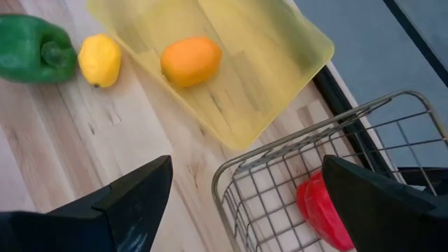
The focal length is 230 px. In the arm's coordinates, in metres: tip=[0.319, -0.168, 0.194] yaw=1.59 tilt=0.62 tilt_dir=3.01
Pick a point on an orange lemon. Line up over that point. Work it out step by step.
Orange lemon: pixel (190, 60)
Going straight down, the gripper lands at: (219, 180)
Error right in the picture ≈ -0.040 m
Error up in the picture ≈ 0.138 m
Picture right, in the arm's axes = (cos(yaw), sin(yaw)) = (cos(1.59), sin(1.59)) = (-0.019, 1.000)
Picture up, in the arm's axes = (-sin(yaw), cos(yaw)) = (-1.000, -0.019)
Move = error right × picture right + error up × picture up = -0.040 × (-0.019, 1.000) + 0.138 × (-1.000, -0.019) = (-0.137, -0.043) m
Target = tip + move = (0.319, -0.168) + (-0.137, -0.043) = (0.182, -0.211) m
Length of the move = √((-0.137)² + (-0.043)²) = 0.144 m
Lined up already (within 0.02 m)? 0.144 ≥ 0.02, so no
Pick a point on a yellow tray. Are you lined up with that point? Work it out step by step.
Yellow tray: pixel (280, 78)
Going straight down, the gripper lands at: (219, 180)
Error right in the picture ≈ 0.089 m
Error up in the picture ≈ 0.147 m
Picture right, in the arm's axes = (cos(yaw), sin(yaw)) = (cos(1.59), sin(1.59)) = (-0.019, 1.000)
Picture up, in the arm's axes = (-sin(yaw), cos(yaw)) = (-1.000, -0.019)
Move = error right × picture right + error up × picture up = 0.089 × (-0.019, 1.000) + 0.147 × (-1.000, -0.019) = (-0.149, 0.086) m
Target = tip + move = (0.319, -0.168) + (-0.149, 0.086) = (0.170, -0.082) m
Length of the move = √((-0.149)² + 0.086²) = 0.172 m
Lined up (within 0.02 m)? 0.172 ≥ 0.02, so no
